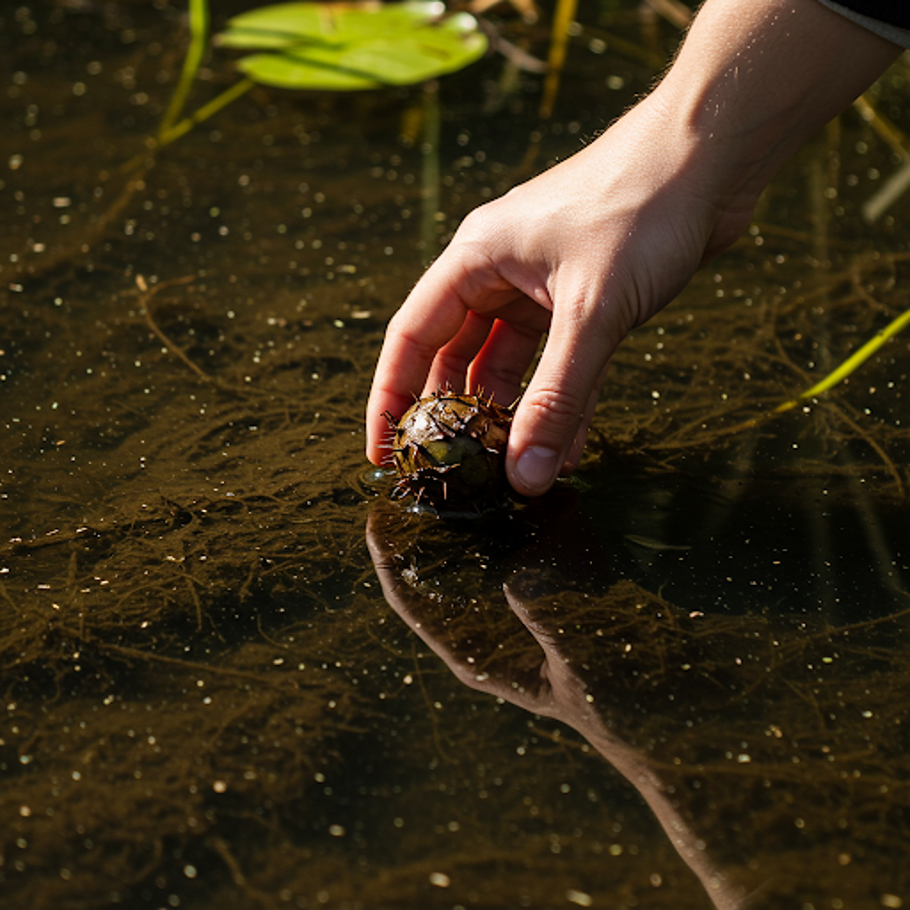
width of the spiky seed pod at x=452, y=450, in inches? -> 1.7 in.
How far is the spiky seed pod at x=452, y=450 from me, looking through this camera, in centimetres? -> 50.8 cm.
